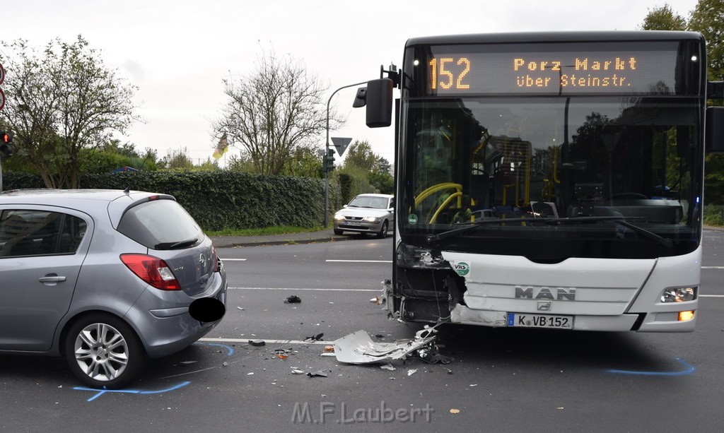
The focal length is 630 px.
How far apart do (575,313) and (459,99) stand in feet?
7.09

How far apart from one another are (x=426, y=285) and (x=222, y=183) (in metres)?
17.9

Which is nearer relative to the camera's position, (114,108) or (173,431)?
(173,431)

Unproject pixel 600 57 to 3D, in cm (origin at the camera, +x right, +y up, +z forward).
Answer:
(214, 143, 566)

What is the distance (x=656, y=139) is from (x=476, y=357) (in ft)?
8.52

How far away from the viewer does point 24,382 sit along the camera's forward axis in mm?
5199

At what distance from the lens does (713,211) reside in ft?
133

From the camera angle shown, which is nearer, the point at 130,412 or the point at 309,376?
the point at 130,412

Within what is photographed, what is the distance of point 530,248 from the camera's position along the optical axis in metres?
5.50

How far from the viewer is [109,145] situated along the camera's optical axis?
22000 millimetres

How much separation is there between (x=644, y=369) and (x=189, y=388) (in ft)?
13.4

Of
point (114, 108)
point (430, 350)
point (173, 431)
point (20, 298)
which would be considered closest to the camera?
point (173, 431)

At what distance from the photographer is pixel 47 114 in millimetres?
20375

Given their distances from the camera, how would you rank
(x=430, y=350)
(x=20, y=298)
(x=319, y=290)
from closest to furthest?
(x=20, y=298) → (x=430, y=350) → (x=319, y=290)

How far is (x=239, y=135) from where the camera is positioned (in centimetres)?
2831

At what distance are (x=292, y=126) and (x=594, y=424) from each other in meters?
24.9

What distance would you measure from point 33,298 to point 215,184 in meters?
17.8

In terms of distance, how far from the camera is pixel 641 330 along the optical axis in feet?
18.0

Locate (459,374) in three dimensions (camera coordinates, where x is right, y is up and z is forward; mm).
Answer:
(866, -1401, 5574)

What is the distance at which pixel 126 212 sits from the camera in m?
5.19

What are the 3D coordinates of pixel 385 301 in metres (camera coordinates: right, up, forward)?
(0.24, -0.87, 6.44)

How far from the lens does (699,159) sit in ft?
18.1

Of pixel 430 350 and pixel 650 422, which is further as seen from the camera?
pixel 430 350
